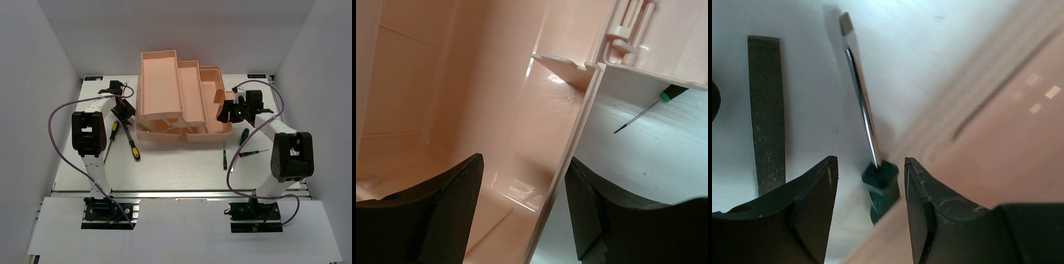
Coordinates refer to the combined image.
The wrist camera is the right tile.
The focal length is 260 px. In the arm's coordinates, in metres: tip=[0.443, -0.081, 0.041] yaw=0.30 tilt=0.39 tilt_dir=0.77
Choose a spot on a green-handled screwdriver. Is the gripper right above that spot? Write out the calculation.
Green-handled screwdriver: at (879, 187)
Going straight down, the gripper lands at: (859, 139)
Offset right in the picture: about 0.007 m
Offset up in the picture: about -0.029 m
Picture right, in the arm's axes = (cos(yaw), sin(yaw)) = (cos(0.30), sin(0.30)) = (0.955, 0.296)
Picture up, in the arm's axes = (-sin(yaw), cos(yaw)) = (-0.296, 0.955)
Move = offset right * picture right + offset up * picture up = 0.007 * (0.955, 0.296) + (-0.029) * (-0.296, 0.955) = (0.015, -0.026) m
Goal = tip + move = (0.443, -0.081) + (0.015, -0.026) = (0.458, -0.107) m
Distance to move = sqrt(0.015^2 + (-0.026)^2) = 0.030 m
Lined up (within 0.02 m)? 0.030 >= 0.02, so no
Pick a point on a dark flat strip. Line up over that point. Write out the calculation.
Dark flat strip: at (766, 115)
Going straight down, the gripper lands at: (859, 139)
Offset right in the picture: about -0.048 m
Offset up in the picture: about 0.032 m
Picture right, in the arm's axes = (cos(yaw), sin(yaw)) = (cos(0.30), sin(0.30)) = (0.955, 0.296)
Picture up, in the arm's axes = (-sin(yaw), cos(yaw)) = (-0.296, 0.955)
Move = offset right * picture right + offset up * picture up = -0.048 * (0.955, 0.296) + 0.032 * (-0.296, 0.955) = (-0.055, 0.016) m
Goal = tip + move = (0.443, -0.081) + (-0.055, 0.016) = (0.388, -0.065) m
Distance to move = sqrt((-0.055)^2 + 0.016^2) = 0.057 m
Lined up before the move (within 0.02 m)? 0.057 >= 0.02, so no
